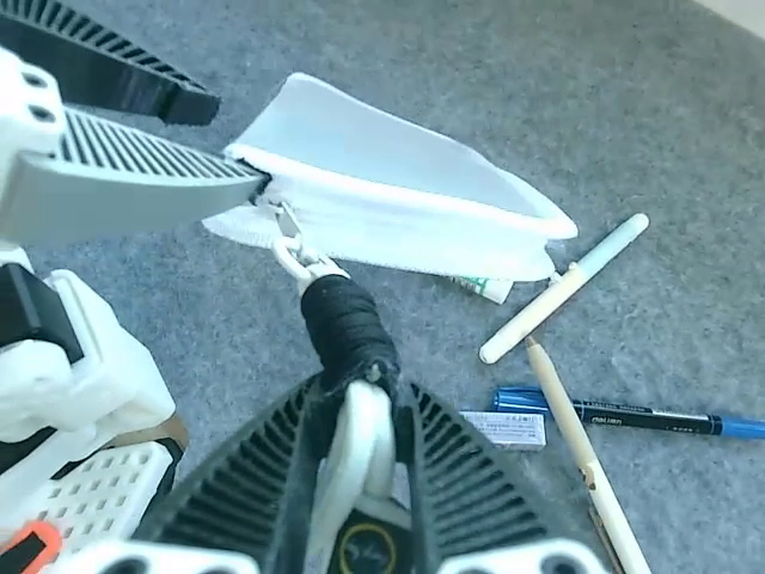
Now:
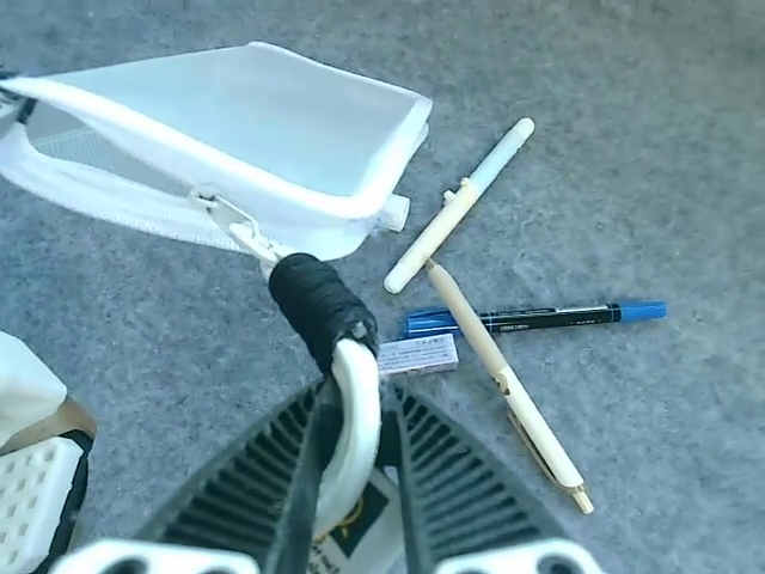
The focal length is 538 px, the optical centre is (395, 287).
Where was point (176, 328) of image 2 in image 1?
[275, 358]
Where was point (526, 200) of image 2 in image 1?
[631, 293]
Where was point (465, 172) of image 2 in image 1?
[574, 257]
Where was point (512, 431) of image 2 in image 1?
[591, 528]
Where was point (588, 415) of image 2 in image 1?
[675, 529]
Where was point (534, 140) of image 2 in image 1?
[646, 236]
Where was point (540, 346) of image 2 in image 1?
[631, 445]
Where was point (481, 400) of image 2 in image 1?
[562, 488]
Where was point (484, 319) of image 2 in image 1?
[577, 407]
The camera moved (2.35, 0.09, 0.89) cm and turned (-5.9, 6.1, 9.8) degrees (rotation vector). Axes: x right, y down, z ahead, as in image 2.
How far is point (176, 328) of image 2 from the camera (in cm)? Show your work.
Same point in image 1: (275, 358)
Lens distortion: small
Corrected for the turn = (275, 358) rotated by (5.9, -6.1, -9.8) degrees = (225, 328)
Shift in x = 225 - 176 = 49 px
Pixels from centre = 225 - 395 = -170 px
Depth = (focal length * move right - pixels from centre * move ahead) / shift = (538 * 2.35 - (-170) * 0.89) / 49 = (1264.3 - (-151.3)) / 49 = 1415.6 / 49 = 28.9 cm
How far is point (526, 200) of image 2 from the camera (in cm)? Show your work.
Same point in image 1: (631, 293)
Lens distortion: small
Corrected for the turn = (631, 293) rotated by (5.9, -6.1, -9.8) degrees = (560, 204)
Shift in x = 560 - 526 = 34 px
Pixels from centre = 560 - 395 = 165 px
Depth = (focal length * move right - pixels from centre * move ahead) / shift = (538 * 2.35 - 165 * 0.89) / 34 = (1264.3 - 146.85) / 34 = 1117.45 / 34 = 32.9 cm
